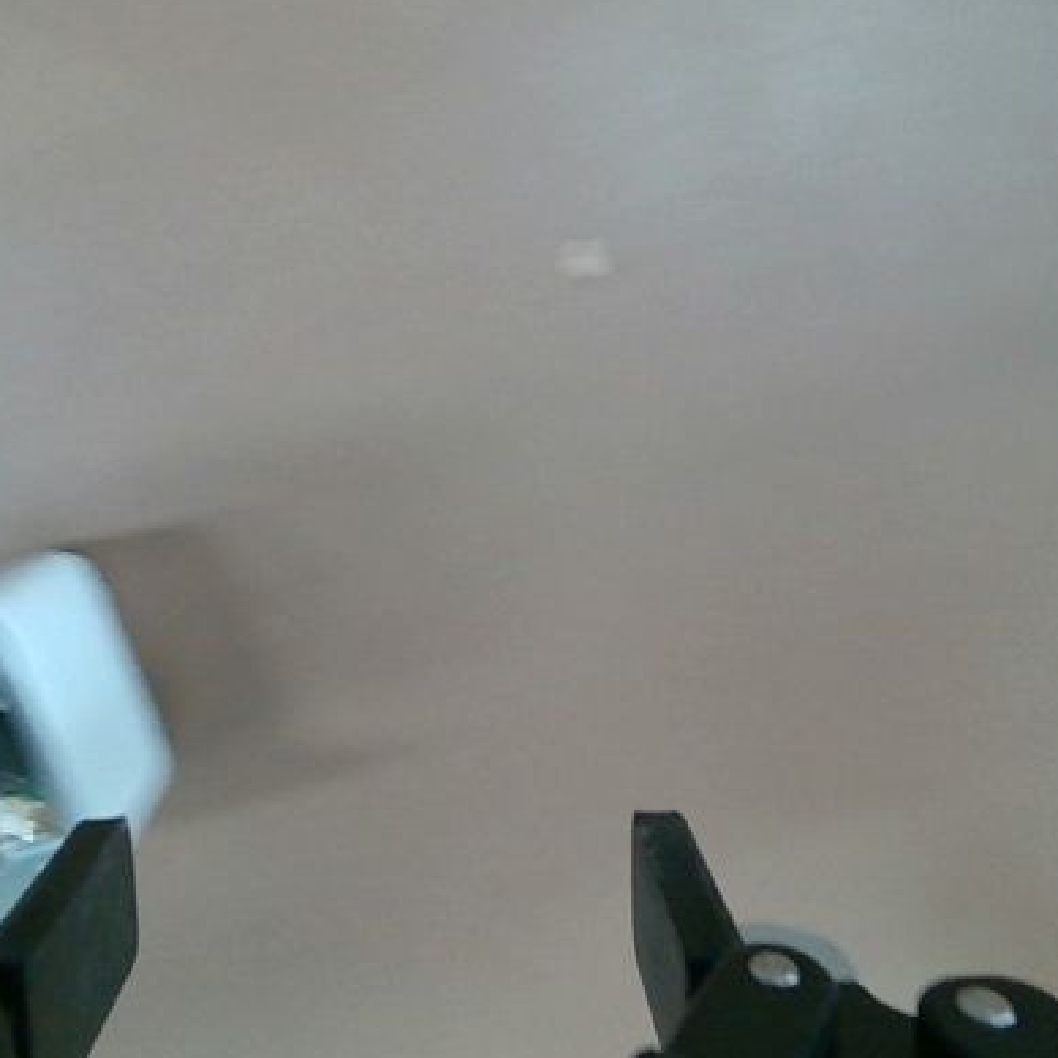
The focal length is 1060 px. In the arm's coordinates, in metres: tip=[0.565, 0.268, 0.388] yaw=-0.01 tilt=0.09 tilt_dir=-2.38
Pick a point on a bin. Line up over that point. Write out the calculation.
Bin: at (93, 681)
Going straight down, the gripper lands at: (473, 448)
Offset right in the image ≈ -0.182 m
Offset up in the image ≈ -0.104 m
Image right, in the arm's axes = (cos(yaw), sin(yaw)) = (cos(-0.01), sin(-0.01)) = (1.000, -0.010)
Image up, in the arm's axes = (-sin(yaw), cos(yaw)) = (0.010, 1.000)
Move = offset right · image right + offset up · image up = -0.182 · (1.000, -0.010) + (-0.104) · (0.010, 1.000) = (-0.183, -0.102) m
Target = tip + move = (0.565, 0.268) + (-0.183, -0.102) = (0.382, 0.166) m
Distance to move = √((-0.183)² + (-0.102)²) = 0.210 m
Lined up before the move (within 0.02 m)? 0.210 ≥ 0.02, so no
